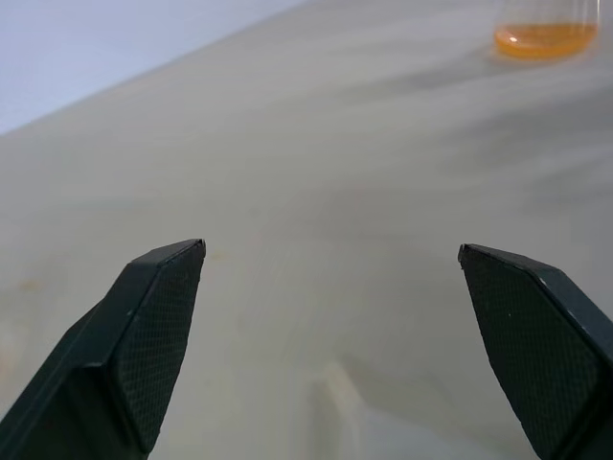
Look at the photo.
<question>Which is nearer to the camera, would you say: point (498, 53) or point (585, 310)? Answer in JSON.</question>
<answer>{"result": "point (585, 310)"}</answer>
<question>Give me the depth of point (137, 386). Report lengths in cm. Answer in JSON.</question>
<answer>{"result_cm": 6.3}</answer>
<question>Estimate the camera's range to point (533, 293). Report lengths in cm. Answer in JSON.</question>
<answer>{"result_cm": 7.0}</answer>
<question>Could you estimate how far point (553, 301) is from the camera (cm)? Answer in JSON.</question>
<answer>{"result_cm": 6.6}</answer>
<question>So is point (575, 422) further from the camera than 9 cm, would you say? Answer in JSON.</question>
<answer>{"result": false}</answer>
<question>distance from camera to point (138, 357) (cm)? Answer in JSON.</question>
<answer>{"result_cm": 6.3}</answer>
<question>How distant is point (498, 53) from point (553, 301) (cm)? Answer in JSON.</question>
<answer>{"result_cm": 35.2}</answer>
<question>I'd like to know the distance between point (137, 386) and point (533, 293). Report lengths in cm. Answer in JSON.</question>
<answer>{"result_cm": 7.3}</answer>
